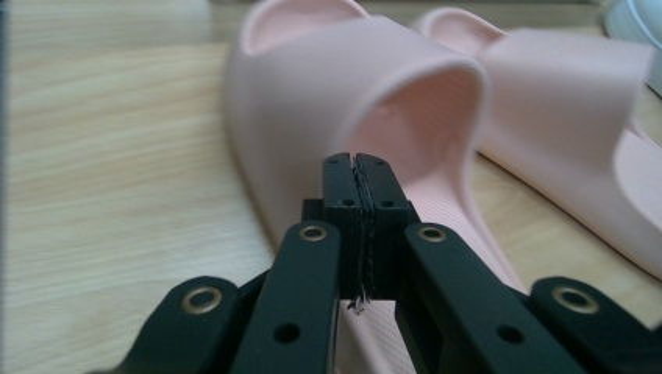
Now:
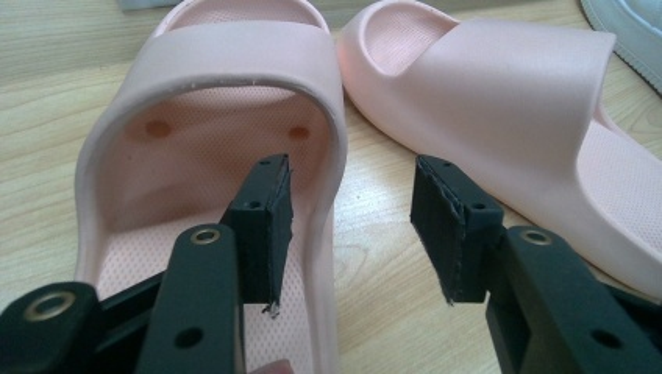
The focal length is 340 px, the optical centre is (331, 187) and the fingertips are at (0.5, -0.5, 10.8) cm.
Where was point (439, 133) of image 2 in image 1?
[497, 125]
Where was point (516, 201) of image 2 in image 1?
[555, 191]
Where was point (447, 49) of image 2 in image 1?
[505, 51]
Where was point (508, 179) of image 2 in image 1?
[549, 170]
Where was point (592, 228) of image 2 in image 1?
[623, 217]
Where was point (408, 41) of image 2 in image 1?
[461, 46]
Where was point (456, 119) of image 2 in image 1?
[509, 112]
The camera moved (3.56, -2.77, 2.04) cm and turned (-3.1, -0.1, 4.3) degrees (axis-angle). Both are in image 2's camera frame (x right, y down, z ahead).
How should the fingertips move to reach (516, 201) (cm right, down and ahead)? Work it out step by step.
In image 1: (555, 191)
Lens distortion: small
Without the rotation = (555, 191) rotated by (3.1, 0.1, -4.3) degrees = (555, 156)
Parallax in y = 156 - 201 = -45 px
Pixels from centre = 156 - 187 = -31 px
Depth = (focal length × move down - pixels from centre × move ahead) / parallax = (340 × (-2.77) - (-31) × 2.04) / (-45) = (-941.8 - (-63.24)) / (-45) = -878.56 / (-45) = 19.5 cm
Right of the camera = (x - centre x) × depth / focal length = (516 - 331) × 19.5 / 340 = 10.6 cm
Down from the camera = (y - centre y) × depth / focal length = (201 - 187) × 19.5 / 340 = 0.8 cm
From the fingertips = (right, down, depth) - fingertips = (10.6, 0.8, 19.5) - (0.5, -0.5, 10.8) = (10.1, 1.3, 8.7) cm
If I closed now, would that point be between the fingertips? no
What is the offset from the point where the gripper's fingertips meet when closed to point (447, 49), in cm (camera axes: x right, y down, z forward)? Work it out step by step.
In image 1: (505, 51)
Lens distortion: small
Without the rotation = (505, 51) rotated by (3.1, 0.1, -4.3) degrees = (498, 16)
Parallax in x = 498 - 447 = 51 px
Pixels from centre = 498 - 331 = 167 px
Depth = (focal length × move right - pixels from centre × move ahead) / parallax = (340 × 3.56 - 167 × 2.04) / 51 = (1210.4 - 340.68) / 51 = 869.72 / 51 = 17.1 cm
Right of the camera = (x - centre x) × depth / focal length = (447 - 331) × 17.1 / 340 = 5.8 cm
Down from the camera = (y - centre y) × depth / focal length = (49 - 187) × 17.1 / 340 = -6.9 cm
From the fingertips = (right, down, depth) - fingertips = (5.8, -6.9, 17.1) - (0.5, -0.5, 10.8) = (5.3, -6.4, 6.3) cm
If I closed now, would that point be between the fingertips? no
